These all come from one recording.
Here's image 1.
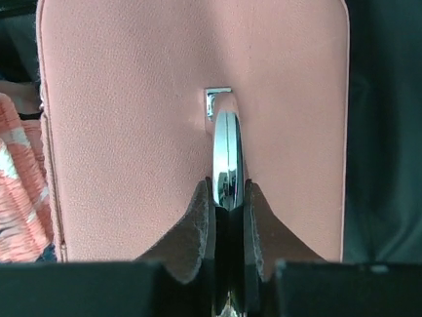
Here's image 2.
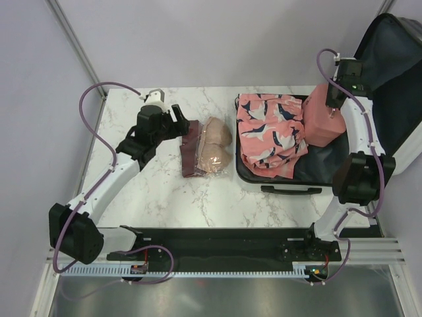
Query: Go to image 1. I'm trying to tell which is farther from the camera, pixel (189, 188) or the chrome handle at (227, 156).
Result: Pixel (189, 188).
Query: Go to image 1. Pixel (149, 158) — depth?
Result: Approx. 15.5 cm.
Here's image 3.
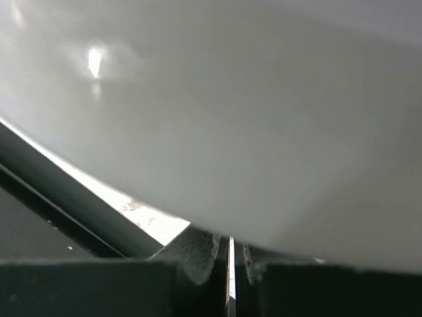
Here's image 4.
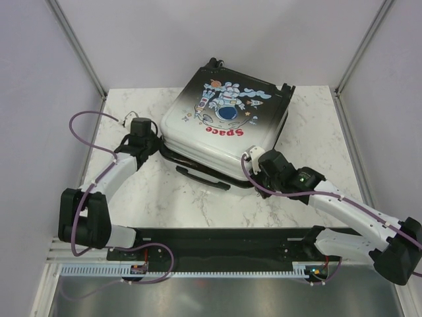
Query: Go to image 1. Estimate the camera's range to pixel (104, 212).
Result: Approx. 15.4 cm.
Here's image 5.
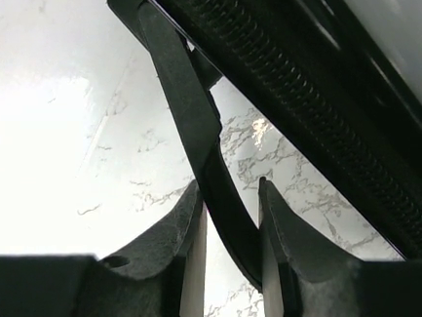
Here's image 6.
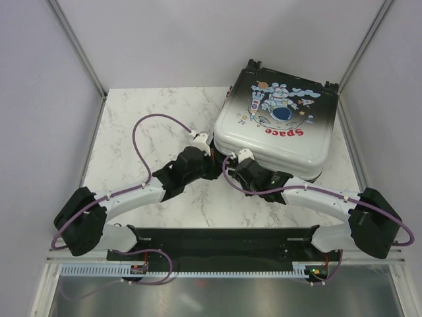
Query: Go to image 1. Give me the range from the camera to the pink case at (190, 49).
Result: Approx. 15.2 cm.
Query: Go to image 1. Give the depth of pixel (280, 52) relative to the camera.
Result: Approx. 15.7 cm.
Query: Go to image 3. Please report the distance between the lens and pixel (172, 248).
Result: Approx. 8.9 cm.
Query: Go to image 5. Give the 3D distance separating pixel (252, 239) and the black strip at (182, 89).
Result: Approx. 5.4 cm.
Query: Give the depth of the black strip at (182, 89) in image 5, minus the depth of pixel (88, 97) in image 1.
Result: -2.9 cm.
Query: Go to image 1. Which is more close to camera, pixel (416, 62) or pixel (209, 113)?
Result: Pixel (209, 113).
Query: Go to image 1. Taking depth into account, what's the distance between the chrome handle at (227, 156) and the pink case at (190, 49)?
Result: Approx. 5.3 cm.
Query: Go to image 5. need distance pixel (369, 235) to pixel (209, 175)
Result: Approx. 13.6 cm.
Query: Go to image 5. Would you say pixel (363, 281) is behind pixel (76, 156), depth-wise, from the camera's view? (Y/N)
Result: N.
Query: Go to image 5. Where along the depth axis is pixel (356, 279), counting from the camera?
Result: Approx. 3.9 cm.
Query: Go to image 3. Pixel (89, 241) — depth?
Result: Approx. 29.9 cm.
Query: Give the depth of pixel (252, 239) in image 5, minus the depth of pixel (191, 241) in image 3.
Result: 3.6 cm.
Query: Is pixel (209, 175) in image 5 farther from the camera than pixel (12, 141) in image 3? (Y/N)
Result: N.
